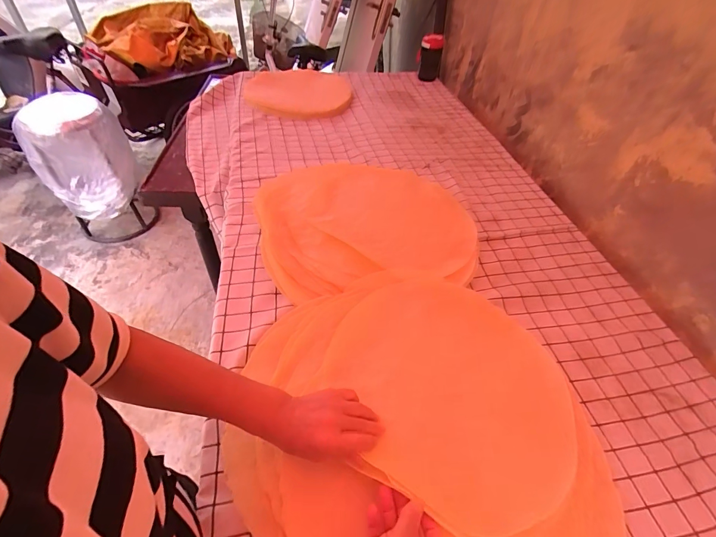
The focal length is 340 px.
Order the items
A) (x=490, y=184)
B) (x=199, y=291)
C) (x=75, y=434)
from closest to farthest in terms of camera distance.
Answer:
(x=75, y=434) < (x=490, y=184) < (x=199, y=291)

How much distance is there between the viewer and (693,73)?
63.2cm

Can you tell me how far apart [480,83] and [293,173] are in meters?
0.906

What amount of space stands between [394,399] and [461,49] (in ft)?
4.692

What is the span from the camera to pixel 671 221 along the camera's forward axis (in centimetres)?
69.2

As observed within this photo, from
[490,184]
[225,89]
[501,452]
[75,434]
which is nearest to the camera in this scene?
[75,434]

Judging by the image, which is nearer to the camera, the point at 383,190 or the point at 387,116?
the point at 383,190

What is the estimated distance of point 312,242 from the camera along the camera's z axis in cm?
65.9

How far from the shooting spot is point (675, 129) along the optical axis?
2.209ft

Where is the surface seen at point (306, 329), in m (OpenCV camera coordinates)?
(-0.082, 0.097, 0.542)

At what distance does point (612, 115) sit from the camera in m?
0.794

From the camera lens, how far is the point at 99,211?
1613mm

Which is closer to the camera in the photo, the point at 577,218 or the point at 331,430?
the point at 331,430

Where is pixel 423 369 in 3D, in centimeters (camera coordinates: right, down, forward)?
(9.7, 15.1, 51.1)

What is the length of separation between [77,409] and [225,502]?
0.864ft

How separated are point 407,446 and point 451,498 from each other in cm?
7.2

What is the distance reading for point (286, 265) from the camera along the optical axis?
0.637 m

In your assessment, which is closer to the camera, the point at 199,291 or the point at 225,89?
the point at 225,89

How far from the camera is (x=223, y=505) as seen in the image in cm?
39.8

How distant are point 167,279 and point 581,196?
166.8 cm

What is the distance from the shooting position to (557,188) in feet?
3.258

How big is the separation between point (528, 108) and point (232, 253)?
0.992m

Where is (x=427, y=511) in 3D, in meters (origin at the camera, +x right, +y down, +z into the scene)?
(0.074, 0.255, 0.360)
